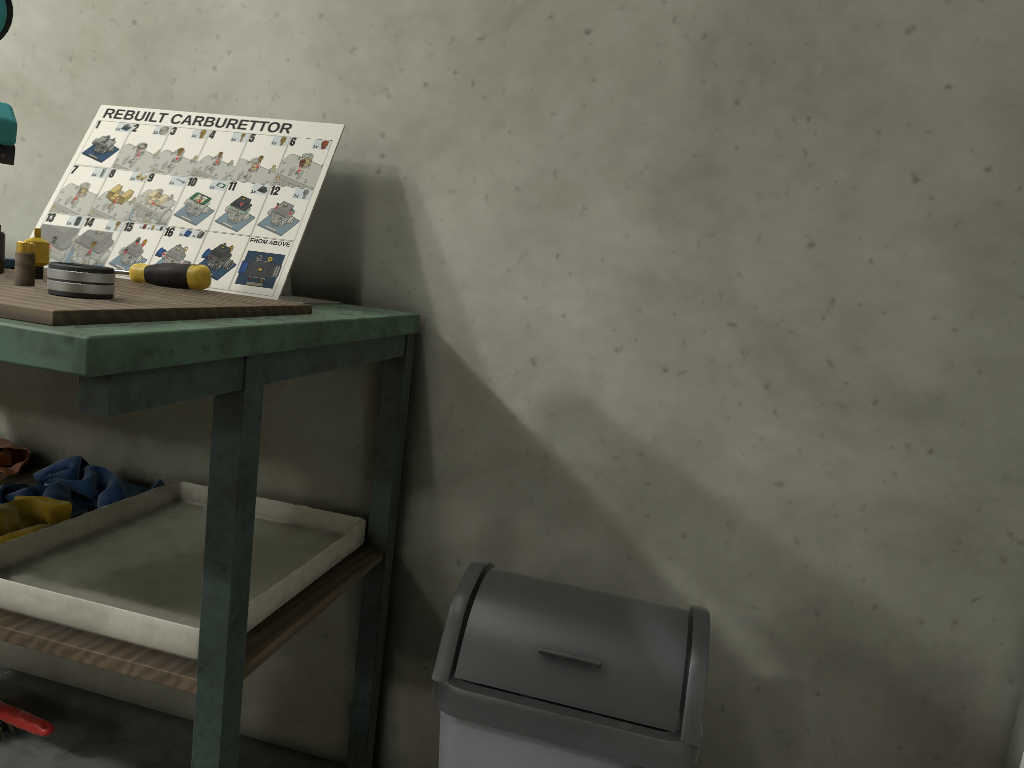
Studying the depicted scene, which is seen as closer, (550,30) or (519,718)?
(519,718)

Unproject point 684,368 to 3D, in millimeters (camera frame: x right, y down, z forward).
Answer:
(252, -23, 1059)

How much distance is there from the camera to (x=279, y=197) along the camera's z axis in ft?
3.37

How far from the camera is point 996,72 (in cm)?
92.6

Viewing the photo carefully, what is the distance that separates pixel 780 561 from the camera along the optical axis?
1.06 m

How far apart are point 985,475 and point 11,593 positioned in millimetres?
1236

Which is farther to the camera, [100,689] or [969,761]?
[100,689]

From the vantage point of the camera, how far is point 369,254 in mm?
1152

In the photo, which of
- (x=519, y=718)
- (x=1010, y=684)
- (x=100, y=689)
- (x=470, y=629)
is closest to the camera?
(x=519, y=718)

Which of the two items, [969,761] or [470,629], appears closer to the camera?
[470,629]

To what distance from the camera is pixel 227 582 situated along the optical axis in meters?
0.74

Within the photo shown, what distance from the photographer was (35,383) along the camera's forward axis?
1332 mm

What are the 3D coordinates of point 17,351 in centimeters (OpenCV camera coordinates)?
(-35.6, -2.3, 52.1)

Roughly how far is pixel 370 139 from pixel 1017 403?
3.263 feet

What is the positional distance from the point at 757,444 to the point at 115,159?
105.0 cm

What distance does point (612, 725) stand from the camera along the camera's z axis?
2.651 ft

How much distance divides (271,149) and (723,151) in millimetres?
651

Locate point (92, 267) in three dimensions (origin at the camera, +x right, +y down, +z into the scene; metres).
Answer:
(-0.367, -0.102, 0.634)

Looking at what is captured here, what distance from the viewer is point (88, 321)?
56.0 centimetres

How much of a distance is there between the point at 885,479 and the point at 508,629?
568mm

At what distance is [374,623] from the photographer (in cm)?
118.3

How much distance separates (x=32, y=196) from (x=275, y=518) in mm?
723

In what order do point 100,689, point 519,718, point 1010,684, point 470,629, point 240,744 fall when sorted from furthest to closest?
point 100,689, point 240,744, point 1010,684, point 470,629, point 519,718
